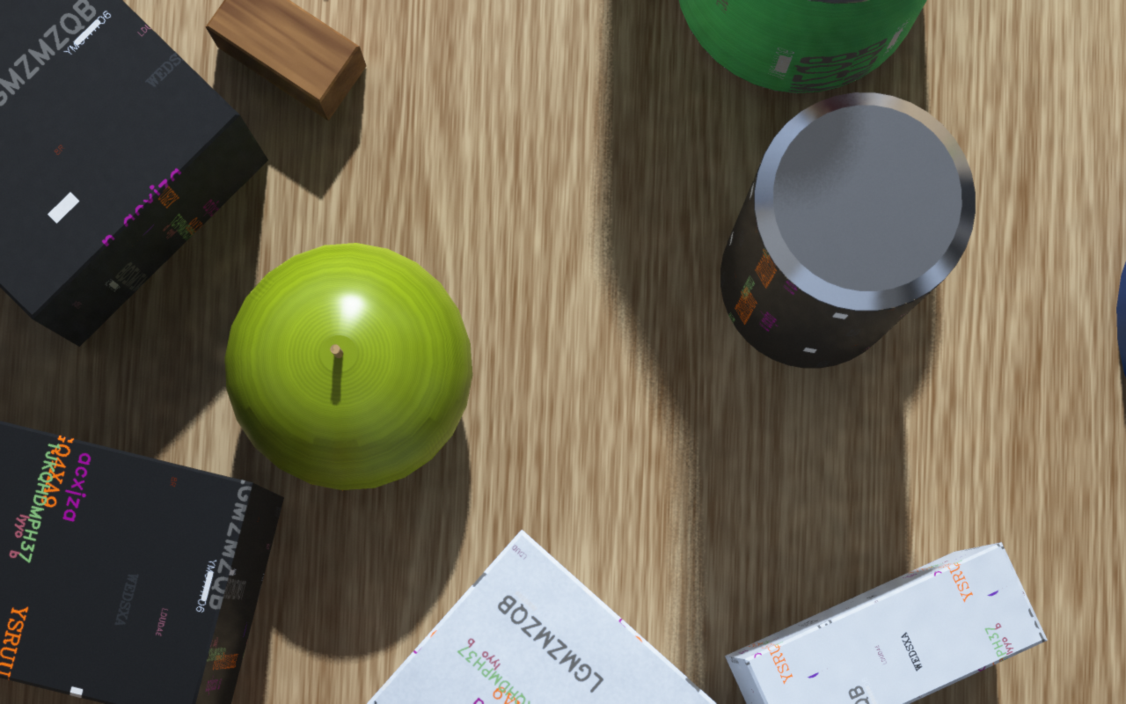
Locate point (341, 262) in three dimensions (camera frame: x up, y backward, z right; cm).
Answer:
(2.4, -64.3, -6.0)

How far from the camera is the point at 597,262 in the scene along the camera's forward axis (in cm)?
69.7

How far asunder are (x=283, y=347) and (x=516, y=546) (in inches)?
6.45

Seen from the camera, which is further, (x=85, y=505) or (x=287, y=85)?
(x=287, y=85)

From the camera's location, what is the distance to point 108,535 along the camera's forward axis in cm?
61.6

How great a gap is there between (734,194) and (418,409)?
0.125 meters

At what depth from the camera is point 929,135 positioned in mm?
564

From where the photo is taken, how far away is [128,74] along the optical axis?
2.095 feet

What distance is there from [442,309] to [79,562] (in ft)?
0.388

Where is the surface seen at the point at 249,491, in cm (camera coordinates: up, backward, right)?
(-3.6, -61.8, -8.2)

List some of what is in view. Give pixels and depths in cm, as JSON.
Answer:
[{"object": "box", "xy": [897, 637], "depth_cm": 60.8}]

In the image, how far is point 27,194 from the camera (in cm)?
63.5

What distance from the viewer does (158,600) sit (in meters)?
0.614

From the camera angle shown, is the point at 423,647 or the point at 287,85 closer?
the point at 423,647

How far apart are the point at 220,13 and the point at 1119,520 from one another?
298 mm

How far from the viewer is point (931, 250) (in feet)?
1.841

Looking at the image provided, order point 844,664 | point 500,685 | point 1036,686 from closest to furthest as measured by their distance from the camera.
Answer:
point 500,685 → point 844,664 → point 1036,686

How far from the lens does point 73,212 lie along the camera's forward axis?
0.634 m
